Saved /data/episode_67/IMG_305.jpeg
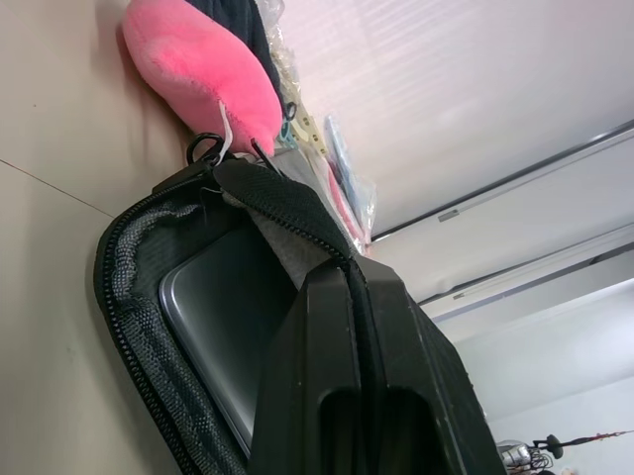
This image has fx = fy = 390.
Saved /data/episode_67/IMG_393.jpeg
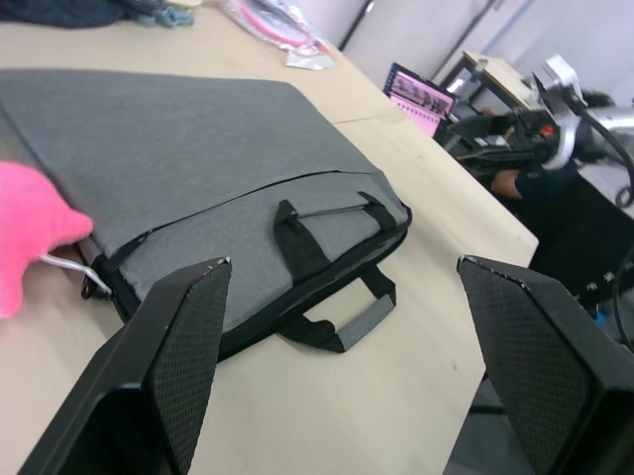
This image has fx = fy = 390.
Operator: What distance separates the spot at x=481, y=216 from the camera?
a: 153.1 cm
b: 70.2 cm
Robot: b
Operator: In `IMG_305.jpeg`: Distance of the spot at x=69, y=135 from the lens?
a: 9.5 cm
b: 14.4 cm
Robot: b
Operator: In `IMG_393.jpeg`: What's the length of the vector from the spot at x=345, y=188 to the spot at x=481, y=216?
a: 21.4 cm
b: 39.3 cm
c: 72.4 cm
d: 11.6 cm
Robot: b
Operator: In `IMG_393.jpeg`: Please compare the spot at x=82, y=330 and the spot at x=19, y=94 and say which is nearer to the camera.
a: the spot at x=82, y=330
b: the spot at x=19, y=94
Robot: a
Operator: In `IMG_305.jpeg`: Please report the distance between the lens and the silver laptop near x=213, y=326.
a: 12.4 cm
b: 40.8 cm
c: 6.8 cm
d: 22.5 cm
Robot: a
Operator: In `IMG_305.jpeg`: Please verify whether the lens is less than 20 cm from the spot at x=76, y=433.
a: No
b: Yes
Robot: b
